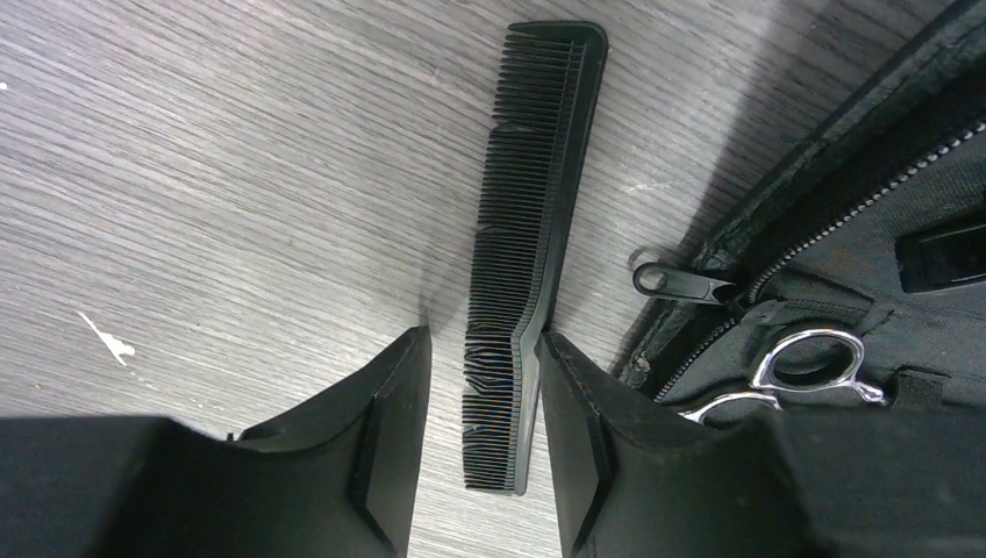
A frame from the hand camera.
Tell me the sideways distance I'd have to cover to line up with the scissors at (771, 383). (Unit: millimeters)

For the scissors at (771, 383): 83 mm to the right.

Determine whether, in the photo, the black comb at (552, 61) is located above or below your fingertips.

In the photo, the black comb at (552, 61) is above the fingertips.

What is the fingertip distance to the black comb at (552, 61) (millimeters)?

Looks like 80 mm.

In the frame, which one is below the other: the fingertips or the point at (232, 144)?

In the frame, the fingertips are below the point at (232, 144).

